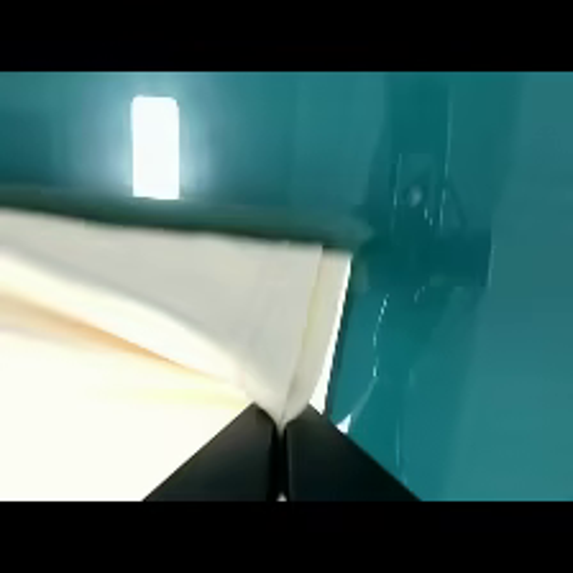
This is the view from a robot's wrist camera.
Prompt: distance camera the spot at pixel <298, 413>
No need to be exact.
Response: 0.15 m

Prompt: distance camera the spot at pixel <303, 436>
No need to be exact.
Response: 0.14 m

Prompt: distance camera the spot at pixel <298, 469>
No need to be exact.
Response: 0.12 m

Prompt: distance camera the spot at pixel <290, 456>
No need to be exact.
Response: 0.13 m

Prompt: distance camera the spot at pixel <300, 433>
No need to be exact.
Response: 0.14 m

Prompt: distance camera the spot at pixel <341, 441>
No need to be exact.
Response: 0.13 m

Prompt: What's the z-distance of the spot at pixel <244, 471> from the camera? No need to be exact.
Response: 0.11 m

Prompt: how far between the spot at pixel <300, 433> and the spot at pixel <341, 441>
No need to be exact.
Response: 0.01 m

